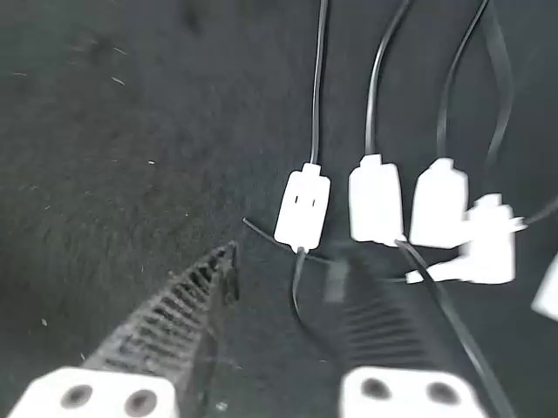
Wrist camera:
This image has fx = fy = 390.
Question: What's the camera depth reading for pixel <35, 269>?
[A] 1.70 meters [B] 0.94 meters [C] 0.52 meters [D] 0.29 meters
Answer: D

Question: What's the camera depth reading for the blurred white plug at pixel <488, 248>?
[A] 0.27 meters [B] 0.13 meters
Answer: A

Question: What's the camera depth reading for pixel <68, 376>?
[A] 0.08 meters [B] 0.11 meters
Answer: A

Question: What's the camera depth reading for pixel <44, 239>?
[A] 0.29 meters [B] 0.14 meters
Answer: A

Question: What's the camera depth reading for pixel <536, 204>?
[A] 0.27 meters [B] 0.53 meters
Answer: A

Question: What's the camera depth reading for pixel <103, 66>?
[A] 0.52 meters [B] 0.15 meters [C] 0.28 meters
Answer: C

Question: Estimate the distance from the camera to pixel <275, 178>.
[A] 0.14 meters [B] 0.07 meters [C] 0.28 meters [D] 0.04 meters
Answer: C

Question: How far away does pixel <126, 186> sit from the point where this was shot?
[A] 0.28 meters [B] 0.13 meters
Answer: A

